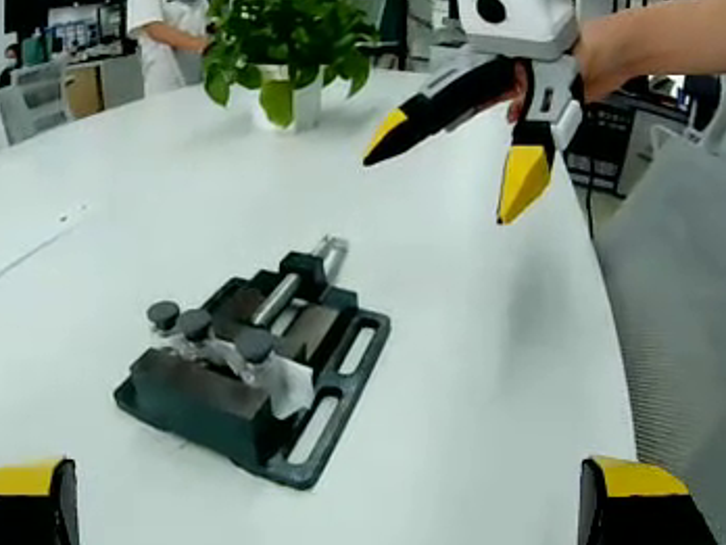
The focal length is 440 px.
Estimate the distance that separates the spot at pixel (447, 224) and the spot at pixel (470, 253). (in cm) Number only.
7.3

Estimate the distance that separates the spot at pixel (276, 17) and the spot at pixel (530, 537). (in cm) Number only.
77.4

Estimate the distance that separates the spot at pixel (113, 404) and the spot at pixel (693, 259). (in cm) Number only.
46.0

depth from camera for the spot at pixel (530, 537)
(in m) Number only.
0.201

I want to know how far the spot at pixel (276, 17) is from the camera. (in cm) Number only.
65.5

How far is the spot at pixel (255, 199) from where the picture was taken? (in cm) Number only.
55.5

